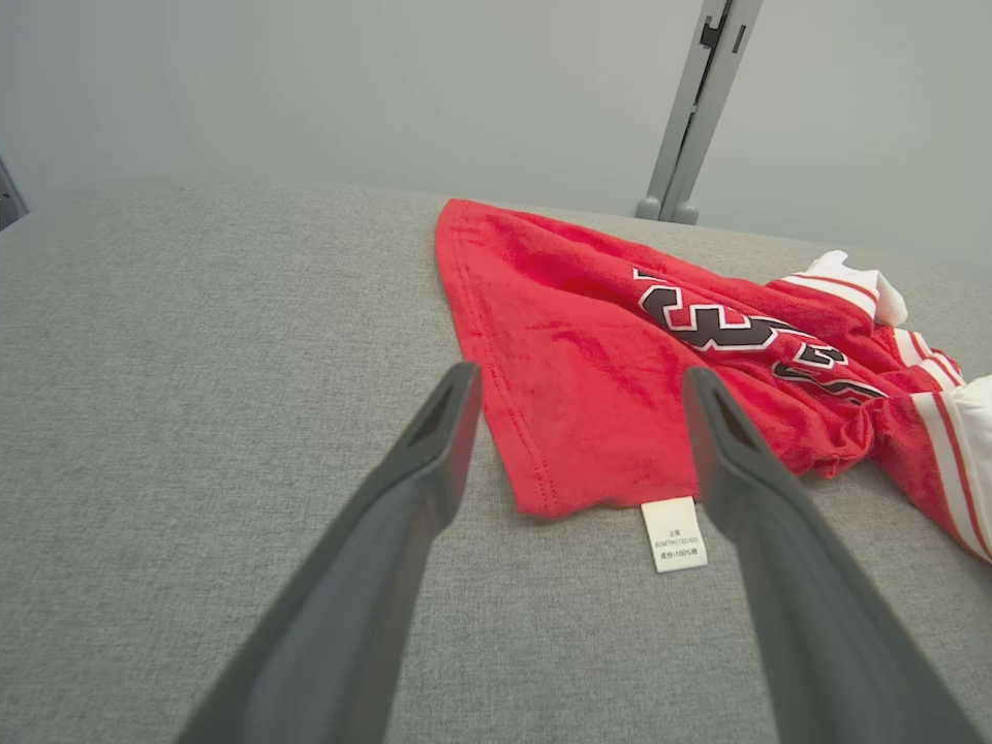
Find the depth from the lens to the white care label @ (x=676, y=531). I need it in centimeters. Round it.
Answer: 23 cm
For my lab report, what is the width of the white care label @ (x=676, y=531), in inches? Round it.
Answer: 1 in
